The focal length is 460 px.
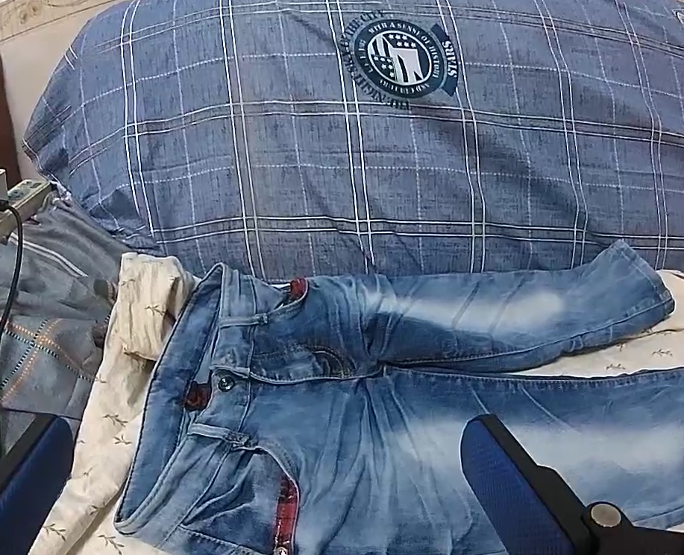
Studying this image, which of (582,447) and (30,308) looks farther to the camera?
(30,308)

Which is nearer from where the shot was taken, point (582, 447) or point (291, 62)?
point (582, 447)

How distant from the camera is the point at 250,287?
1.788ft

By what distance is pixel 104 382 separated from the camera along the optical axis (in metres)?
0.405

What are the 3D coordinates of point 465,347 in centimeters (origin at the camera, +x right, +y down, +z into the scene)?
(12.5, 6.8, 44.3)

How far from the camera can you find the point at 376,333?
0.449 metres

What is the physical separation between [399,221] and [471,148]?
0.138 meters

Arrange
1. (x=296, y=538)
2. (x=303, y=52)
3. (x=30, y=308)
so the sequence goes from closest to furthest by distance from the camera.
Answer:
(x=296, y=538)
(x=30, y=308)
(x=303, y=52)

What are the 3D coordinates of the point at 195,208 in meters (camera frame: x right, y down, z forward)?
(-0.197, -0.094, 0.592)

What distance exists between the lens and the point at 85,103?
571 mm

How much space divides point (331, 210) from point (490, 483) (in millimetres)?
509

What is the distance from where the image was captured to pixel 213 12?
56.1 centimetres

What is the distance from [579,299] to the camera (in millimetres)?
526

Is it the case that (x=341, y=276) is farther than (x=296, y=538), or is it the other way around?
(x=341, y=276)

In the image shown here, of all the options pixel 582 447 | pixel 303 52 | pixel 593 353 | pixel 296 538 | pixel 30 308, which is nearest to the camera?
pixel 296 538

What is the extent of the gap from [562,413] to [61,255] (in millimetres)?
606

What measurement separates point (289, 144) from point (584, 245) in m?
0.430

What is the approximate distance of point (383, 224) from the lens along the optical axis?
23.27 inches

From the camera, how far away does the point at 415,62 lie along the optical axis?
558mm

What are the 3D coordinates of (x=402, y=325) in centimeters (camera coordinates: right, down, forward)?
(6.0, 4.7, 45.1)

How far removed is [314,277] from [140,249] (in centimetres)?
24.5

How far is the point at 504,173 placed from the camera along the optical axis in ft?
1.884

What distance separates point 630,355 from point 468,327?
20.1cm
